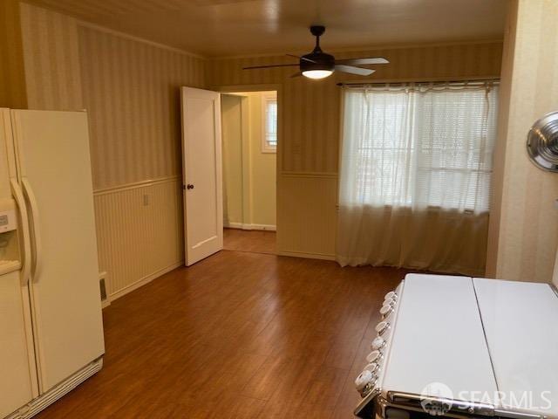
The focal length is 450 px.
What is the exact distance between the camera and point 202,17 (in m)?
3.66

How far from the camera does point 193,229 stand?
5.25m

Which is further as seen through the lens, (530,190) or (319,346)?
(319,346)

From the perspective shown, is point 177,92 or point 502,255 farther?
point 177,92

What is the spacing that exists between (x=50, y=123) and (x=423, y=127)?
3690 mm

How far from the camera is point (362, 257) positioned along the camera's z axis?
17.4ft

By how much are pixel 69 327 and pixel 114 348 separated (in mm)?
687

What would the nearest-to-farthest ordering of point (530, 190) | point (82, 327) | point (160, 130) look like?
point (530, 190) < point (82, 327) < point (160, 130)

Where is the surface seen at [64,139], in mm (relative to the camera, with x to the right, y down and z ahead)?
(-1218, -399, 2555)

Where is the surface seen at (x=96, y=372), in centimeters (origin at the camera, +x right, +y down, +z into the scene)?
(-120, 107, 295)

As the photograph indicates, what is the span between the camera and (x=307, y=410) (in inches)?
101

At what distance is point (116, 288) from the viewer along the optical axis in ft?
14.1

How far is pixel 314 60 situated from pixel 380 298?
2.24m

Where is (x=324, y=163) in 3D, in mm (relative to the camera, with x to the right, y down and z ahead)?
(546, -546, 5355)

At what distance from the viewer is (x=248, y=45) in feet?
16.1

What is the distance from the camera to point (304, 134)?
5.39 metres

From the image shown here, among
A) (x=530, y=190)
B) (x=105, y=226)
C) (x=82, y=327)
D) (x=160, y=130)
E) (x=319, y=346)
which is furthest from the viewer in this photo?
(x=160, y=130)

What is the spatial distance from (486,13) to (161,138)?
329cm

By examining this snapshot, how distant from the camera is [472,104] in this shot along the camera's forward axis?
4.62 metres

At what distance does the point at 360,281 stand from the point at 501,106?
7.88 ft

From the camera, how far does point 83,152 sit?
2.70 metres

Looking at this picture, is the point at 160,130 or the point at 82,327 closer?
the point at 82,327

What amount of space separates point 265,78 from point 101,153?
2.29 metres
